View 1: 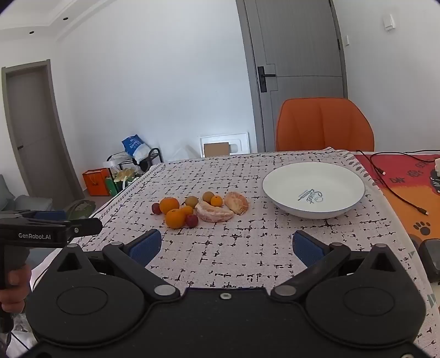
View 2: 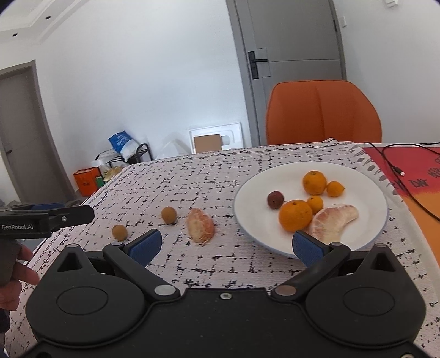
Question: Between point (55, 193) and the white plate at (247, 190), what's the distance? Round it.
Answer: roughly 2.8 metres

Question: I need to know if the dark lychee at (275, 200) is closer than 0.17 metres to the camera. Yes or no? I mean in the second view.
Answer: no

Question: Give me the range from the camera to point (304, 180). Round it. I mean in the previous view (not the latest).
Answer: 0.4 metres from the camera.

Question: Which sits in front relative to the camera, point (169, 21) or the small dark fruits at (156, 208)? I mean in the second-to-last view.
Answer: The small dark fruits at (156, 208).

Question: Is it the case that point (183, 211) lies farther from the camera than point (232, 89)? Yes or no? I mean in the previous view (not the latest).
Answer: no

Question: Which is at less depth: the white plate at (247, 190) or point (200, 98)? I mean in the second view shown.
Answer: the white plate at (247, 190)

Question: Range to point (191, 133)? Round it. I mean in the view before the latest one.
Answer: Looks like 2.0 metres.

